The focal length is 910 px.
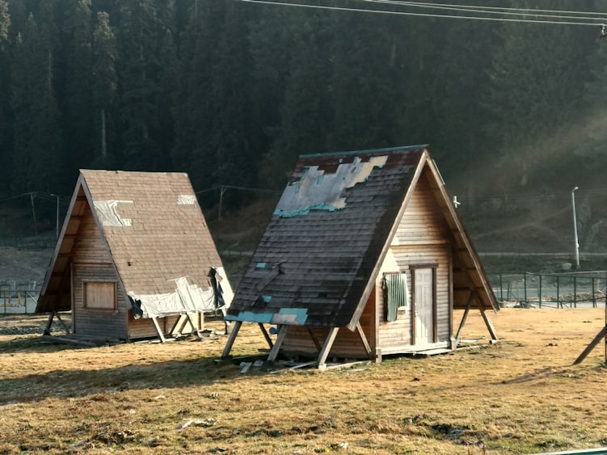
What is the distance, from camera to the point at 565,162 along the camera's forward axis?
74698 mm

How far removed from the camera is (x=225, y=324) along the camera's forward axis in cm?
3446

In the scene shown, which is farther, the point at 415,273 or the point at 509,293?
the point at 509,293

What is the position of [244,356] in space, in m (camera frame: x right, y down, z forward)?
(-1.65, 3.61, 25.48)

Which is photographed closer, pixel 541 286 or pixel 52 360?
pixel 52 360

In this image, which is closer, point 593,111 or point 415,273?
point 415,273

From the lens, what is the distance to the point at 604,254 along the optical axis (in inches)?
2649

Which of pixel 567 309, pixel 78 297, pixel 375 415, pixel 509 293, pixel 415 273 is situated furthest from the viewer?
pixel 509 293

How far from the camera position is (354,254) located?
2326 centimetres

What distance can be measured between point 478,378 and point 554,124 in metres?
56.5

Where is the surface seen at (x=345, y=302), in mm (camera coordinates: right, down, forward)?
(1031, 1844, 22273)

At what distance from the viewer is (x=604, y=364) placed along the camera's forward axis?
71.8 feet

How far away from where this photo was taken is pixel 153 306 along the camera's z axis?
3058 cm

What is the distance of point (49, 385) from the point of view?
22.3 meters

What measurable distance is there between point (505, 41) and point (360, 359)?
59704 millimetres

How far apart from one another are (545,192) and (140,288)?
55.3m

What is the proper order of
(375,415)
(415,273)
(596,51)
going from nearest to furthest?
1. (375,415)
2. (415,273)
3. (596,51)

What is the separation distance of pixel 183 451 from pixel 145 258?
16.7m

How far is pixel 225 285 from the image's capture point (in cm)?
3330

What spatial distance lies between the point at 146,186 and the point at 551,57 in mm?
49079

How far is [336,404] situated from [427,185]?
29.5 feet

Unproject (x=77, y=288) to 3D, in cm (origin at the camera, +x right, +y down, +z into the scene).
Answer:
(-815, 221, 3310)

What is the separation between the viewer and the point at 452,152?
78.7 meters
